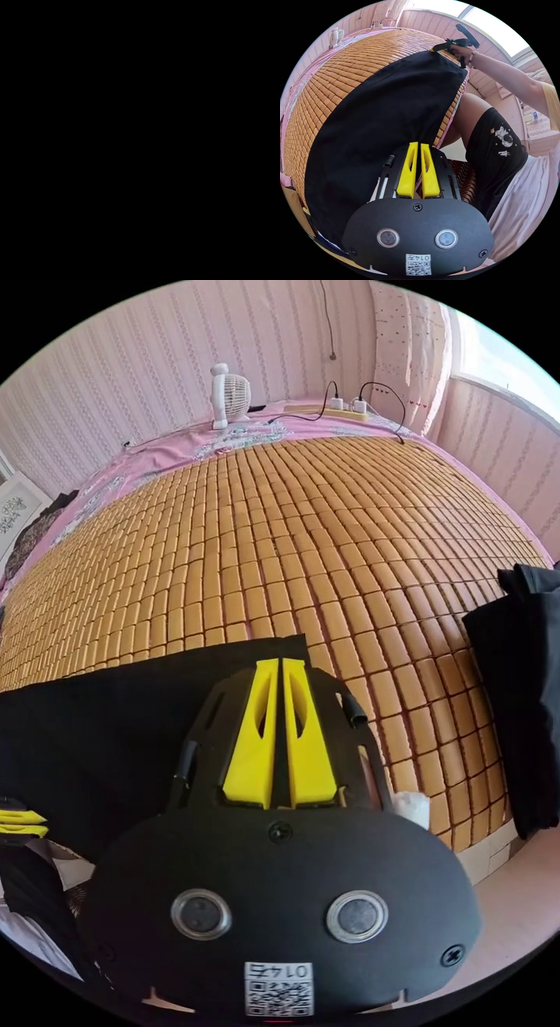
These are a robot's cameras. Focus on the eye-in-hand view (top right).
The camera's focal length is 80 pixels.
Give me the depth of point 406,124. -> 17.8 centimeters.
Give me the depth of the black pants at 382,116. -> 16.4 centimeters.
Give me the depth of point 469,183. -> 24.6 centimeters.
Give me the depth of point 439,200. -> 4.9 centimeters.
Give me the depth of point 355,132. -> 14.5 centimeters.
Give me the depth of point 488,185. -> 17.5 centimeters.
